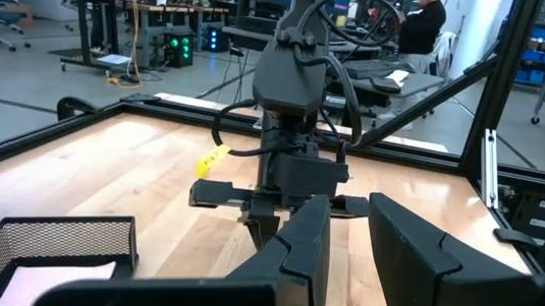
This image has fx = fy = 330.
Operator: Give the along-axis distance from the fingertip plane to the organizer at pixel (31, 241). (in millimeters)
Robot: 151 millimetres
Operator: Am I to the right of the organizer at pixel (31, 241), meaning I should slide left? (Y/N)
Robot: Y
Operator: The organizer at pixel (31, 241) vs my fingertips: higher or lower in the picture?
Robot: lower
